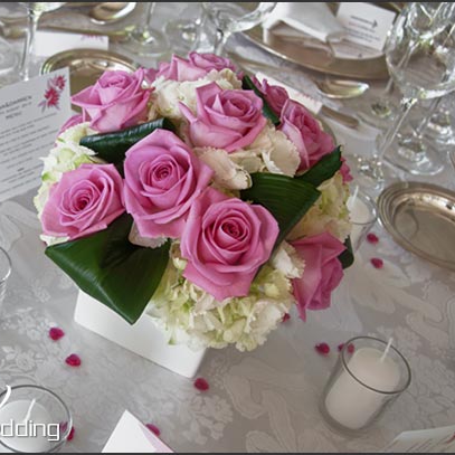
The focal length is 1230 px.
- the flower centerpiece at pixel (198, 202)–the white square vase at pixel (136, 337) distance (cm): 17.6
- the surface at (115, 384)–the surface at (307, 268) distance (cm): 18.3
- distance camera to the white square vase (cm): 97.5
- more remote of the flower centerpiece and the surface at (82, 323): surface at (82, 323)
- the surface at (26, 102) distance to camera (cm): 105.3
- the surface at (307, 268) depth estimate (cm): 88.7
